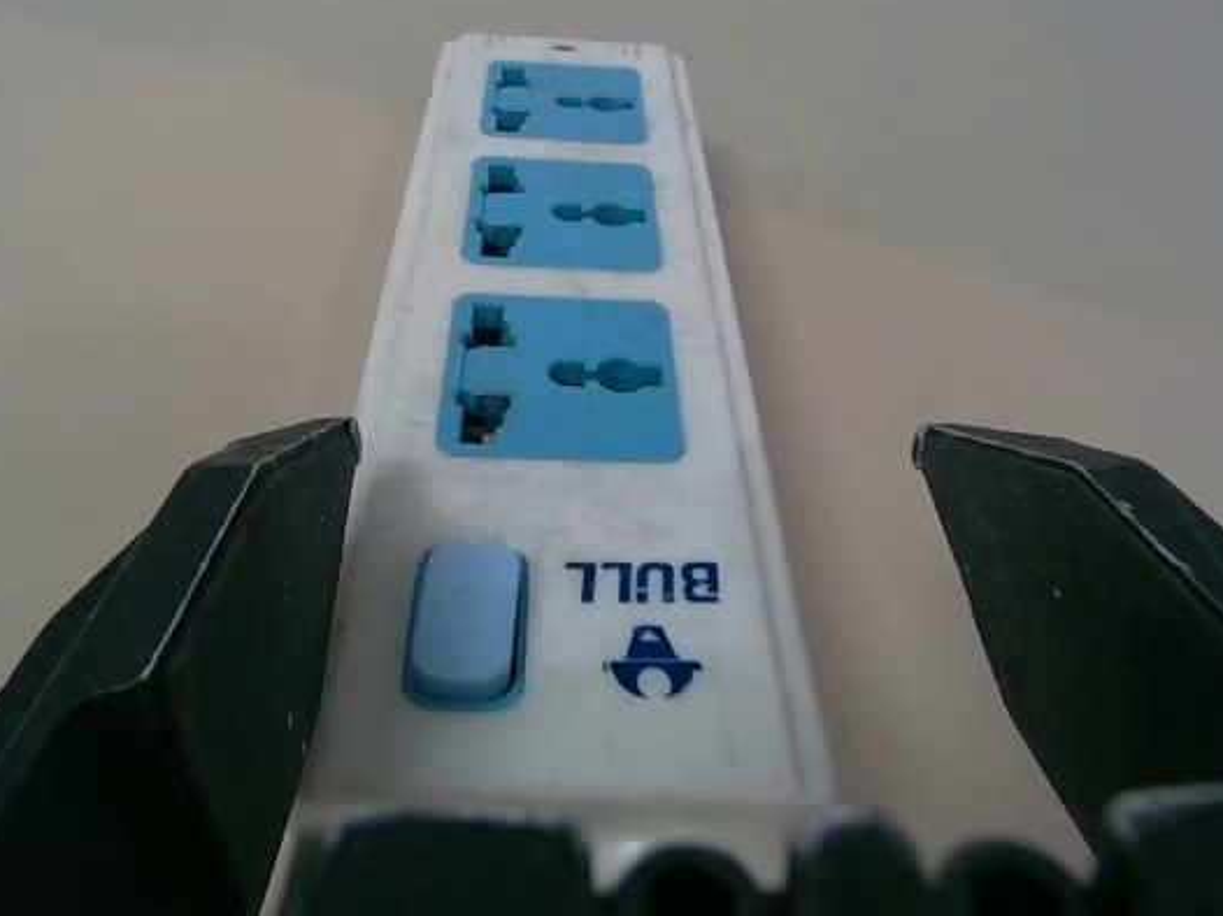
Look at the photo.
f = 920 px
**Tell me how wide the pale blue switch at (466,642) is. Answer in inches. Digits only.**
0.5

